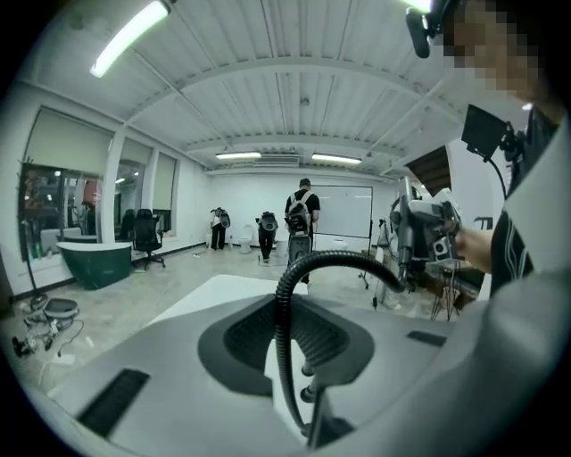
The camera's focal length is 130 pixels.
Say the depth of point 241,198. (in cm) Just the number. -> 392.2
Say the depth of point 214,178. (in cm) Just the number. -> 396.8
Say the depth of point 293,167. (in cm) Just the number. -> 343.6
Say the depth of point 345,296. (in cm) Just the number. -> 161.6
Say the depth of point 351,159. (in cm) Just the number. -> 249.7
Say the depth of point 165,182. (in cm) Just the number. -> 250.1
